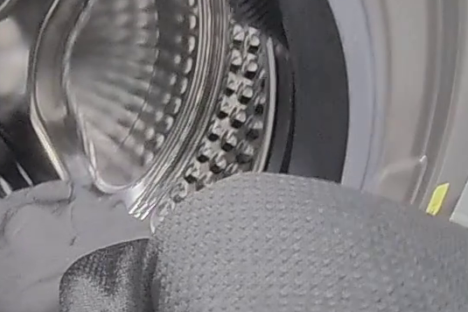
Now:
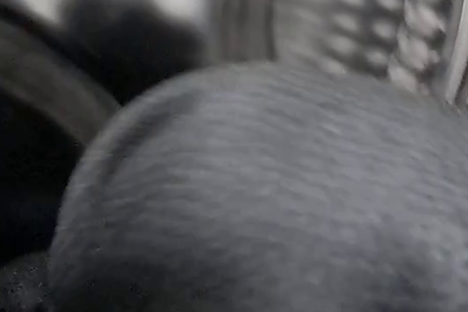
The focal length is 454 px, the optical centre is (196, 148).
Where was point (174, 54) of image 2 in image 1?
[14, 103]
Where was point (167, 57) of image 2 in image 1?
[11, 105]
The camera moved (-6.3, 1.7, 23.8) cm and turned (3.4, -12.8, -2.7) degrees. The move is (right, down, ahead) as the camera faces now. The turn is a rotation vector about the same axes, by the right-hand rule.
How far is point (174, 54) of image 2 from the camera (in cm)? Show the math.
Match in image 1: (14, 103)
Lens distortion: too large to triangulate
Depth: about 18.2 cm
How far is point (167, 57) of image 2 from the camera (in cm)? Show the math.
Match in image 1: (11, 105)
Lens distortion: too large to triangulate
Depth: about 18.2 cm
